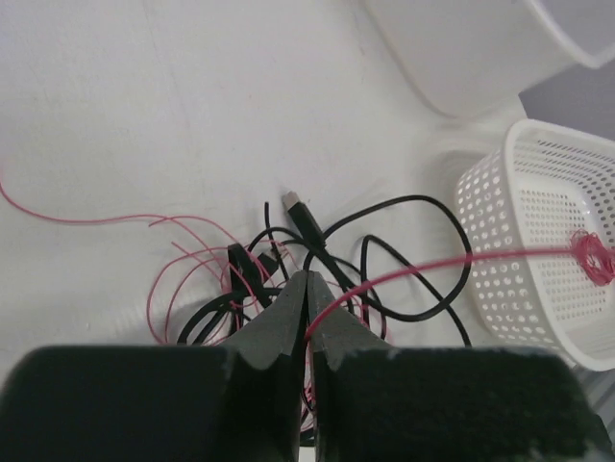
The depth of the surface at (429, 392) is 31 mm.
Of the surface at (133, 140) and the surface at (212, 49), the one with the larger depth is the surface at (212, 49).
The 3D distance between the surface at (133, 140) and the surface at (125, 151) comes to 11 mm.
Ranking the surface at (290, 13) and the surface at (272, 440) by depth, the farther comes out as the surface at (290, 13).
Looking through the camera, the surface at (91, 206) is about 236 mm away.
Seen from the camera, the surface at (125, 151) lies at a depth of 255 mm.
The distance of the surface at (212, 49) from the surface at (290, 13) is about 104 mm.
